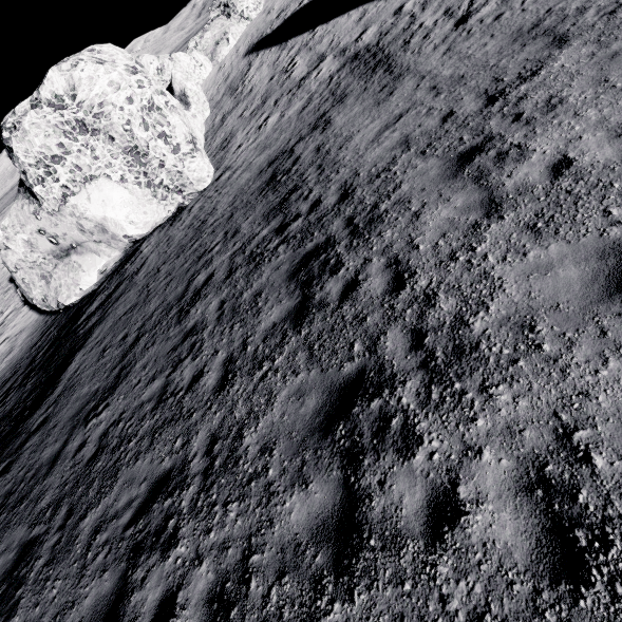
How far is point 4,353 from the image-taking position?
25.7 meters

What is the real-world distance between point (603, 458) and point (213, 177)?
1892 centimetres

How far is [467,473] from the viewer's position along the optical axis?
12.5ft

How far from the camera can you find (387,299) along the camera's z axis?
6.06 metres

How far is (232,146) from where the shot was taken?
1938 cm

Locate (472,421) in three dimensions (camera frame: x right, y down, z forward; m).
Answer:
(1.92, 1.32, 4.09)

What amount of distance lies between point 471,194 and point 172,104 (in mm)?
15204

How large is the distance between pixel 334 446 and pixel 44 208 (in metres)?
17.8

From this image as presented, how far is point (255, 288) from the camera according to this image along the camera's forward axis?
8859 millimetres

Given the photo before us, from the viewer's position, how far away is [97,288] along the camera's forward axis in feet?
64.2

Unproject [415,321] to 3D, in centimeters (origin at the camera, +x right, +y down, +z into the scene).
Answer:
(166, 17, 543)

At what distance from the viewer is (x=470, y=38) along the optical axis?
11240 mm

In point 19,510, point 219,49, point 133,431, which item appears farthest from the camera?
point 219,49

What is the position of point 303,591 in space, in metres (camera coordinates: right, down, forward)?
(-0.09, 3.23, 3.92)

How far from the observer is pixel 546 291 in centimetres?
460

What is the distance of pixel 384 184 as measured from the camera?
852 centimetres

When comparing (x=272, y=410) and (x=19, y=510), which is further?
(x=19, y=510)

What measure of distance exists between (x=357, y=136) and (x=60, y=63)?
42.7 ft

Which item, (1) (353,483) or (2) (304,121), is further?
(2) (304,121)

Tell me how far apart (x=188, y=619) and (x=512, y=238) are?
7.15 m

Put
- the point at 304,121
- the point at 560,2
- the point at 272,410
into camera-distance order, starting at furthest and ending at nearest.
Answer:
the point at 304,121
the point at 560,2
the point at 272,410

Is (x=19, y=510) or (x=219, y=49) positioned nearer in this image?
(x=19, y=510)

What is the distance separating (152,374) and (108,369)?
10.3 feet
